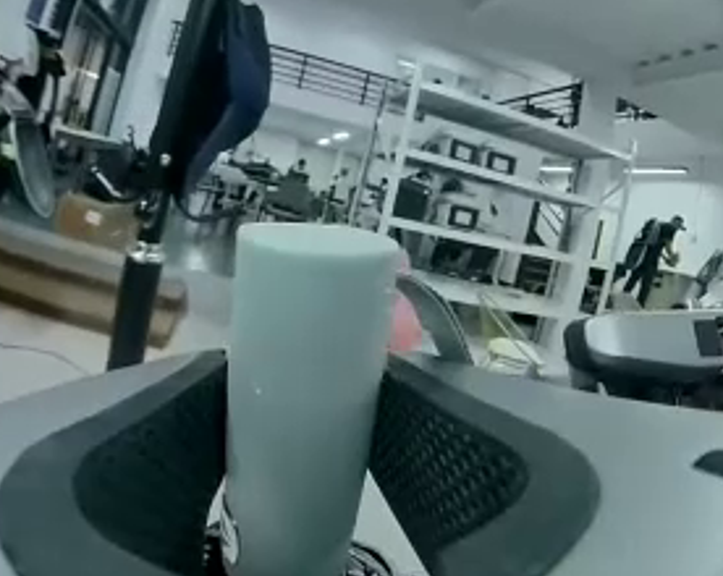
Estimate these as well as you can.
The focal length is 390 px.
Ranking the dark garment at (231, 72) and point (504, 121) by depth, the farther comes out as point (504, 121).
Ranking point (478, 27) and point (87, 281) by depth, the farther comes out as point (478, 27).
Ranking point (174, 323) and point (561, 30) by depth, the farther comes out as point (561, 30).
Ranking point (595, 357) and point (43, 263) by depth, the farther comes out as point (43, 263).
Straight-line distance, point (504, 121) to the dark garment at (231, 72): 2.51 meters.
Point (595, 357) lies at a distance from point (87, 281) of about 2.68 meters.
